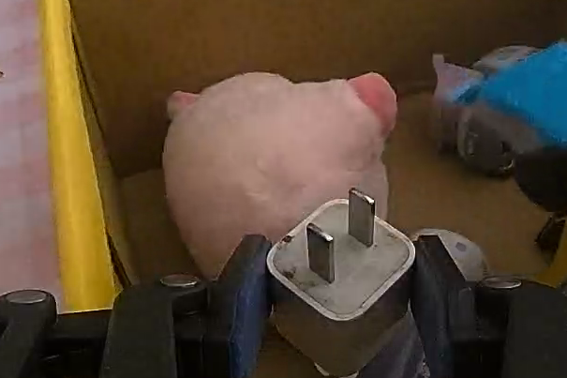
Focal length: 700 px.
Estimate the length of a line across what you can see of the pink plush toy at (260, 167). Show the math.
True size ≈ 7.9 cm
Edge pixels: (166, 193), (389, 132)
Apparent size = √((389 − 166)² + (193 − 132)²) = 231 px
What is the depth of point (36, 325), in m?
0.085
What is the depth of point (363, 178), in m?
0.223
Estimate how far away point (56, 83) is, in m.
0.177
